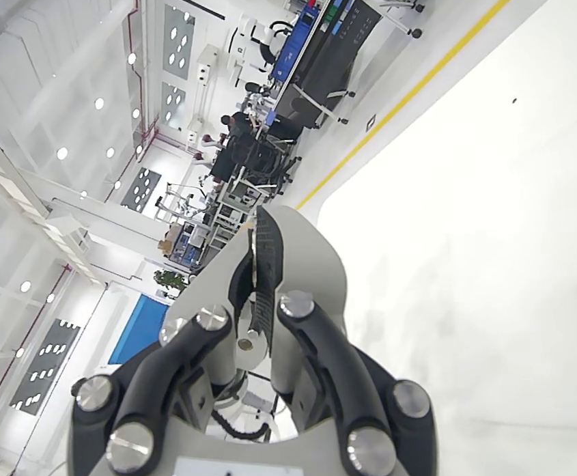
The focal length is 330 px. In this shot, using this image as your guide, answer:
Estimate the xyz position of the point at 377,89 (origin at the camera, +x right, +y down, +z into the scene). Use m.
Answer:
(0.757, -1.235, 2.786)

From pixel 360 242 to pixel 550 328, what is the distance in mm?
271

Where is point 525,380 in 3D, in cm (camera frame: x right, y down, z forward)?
(14.4, 8.6, 21.3)

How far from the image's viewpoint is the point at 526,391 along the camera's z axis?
210 mm

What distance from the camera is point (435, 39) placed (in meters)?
2.133

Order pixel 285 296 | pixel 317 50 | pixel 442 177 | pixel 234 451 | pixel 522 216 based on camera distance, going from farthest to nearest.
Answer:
pixel 317 50 → pixel 442 177 → pixel 522 216 → pixel 285 296 → pixel 234 451

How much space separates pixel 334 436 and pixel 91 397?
50mm

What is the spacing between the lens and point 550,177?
9.70 inches

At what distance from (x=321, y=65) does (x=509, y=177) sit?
316.3 cm

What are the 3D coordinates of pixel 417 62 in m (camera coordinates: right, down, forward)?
(0.879, -1.177, 2.265)

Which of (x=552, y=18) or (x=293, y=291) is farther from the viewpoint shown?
(x=552, y=18)

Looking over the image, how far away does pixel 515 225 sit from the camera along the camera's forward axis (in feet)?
0.849

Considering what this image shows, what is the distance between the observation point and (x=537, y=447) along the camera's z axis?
193 millimetres

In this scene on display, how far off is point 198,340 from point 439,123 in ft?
1.369

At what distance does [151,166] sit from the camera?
17.780 ft

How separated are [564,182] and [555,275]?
6.5 cm

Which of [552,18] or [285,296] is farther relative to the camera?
[552,18]

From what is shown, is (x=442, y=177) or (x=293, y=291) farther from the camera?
(x=442, y=177)

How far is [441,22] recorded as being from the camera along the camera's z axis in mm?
2143

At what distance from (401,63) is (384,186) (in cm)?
248.1

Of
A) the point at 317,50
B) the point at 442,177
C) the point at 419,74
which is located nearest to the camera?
the point at 442,177

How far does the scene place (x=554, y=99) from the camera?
266 mm

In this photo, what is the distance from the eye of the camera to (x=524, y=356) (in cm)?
21.9
